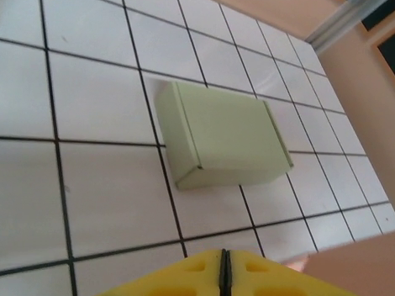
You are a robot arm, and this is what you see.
Query: From the camera, how far is the green box located at [224, 142]?
Result: 35.0cm
Query: Kindly provide the distance between the spot at pixel [98, 183] and the green box located at [224, 142].
Result: 13.1cm
Query: the depth at the spot at pixel [217, 47]?
Result: 51.3cm
Query: which is deeper the spot at pixel [220, 260] or the spot at pixel [215, 147]
Result: the spot at pixel [215, 147]
Query: Give me the direct distance from the spot at pixel [215, 147] to the spot at pixel [128, 176].
Result: 9.0cm
Query: How far away does the spot at pixel [8, 206] sit from the point where this was shot?
Result: 24.5cm
Query: State how much farther from the camera the spot at pixel [125, 126] is than the spot at pixel [98, 183].
Result: 4.5cm
